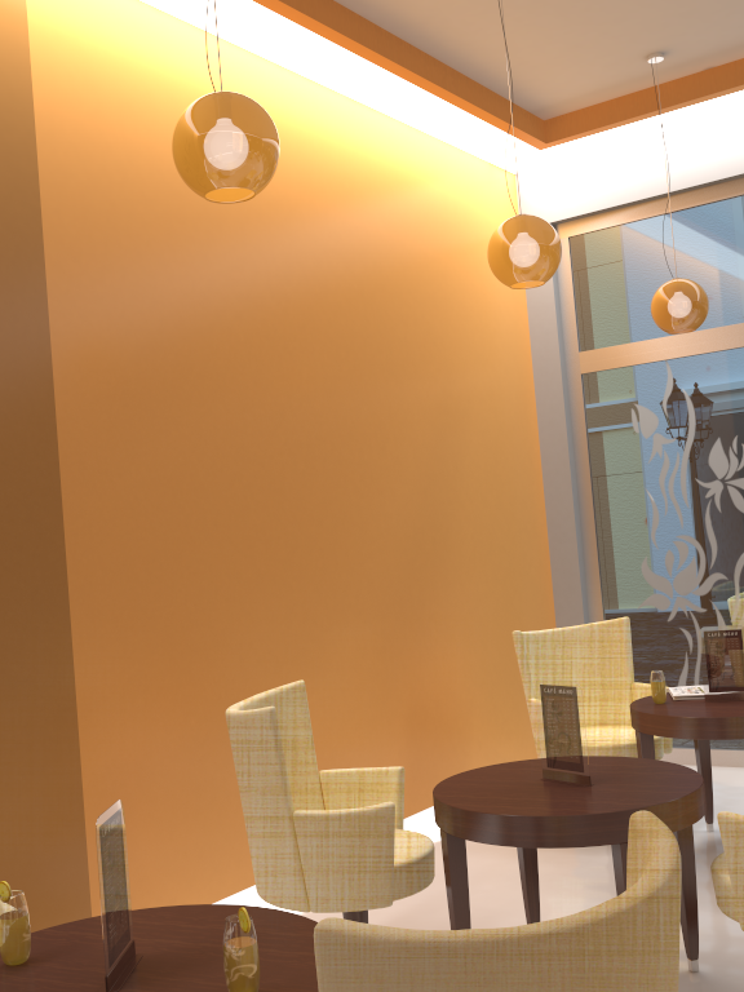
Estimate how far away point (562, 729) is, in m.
3.751
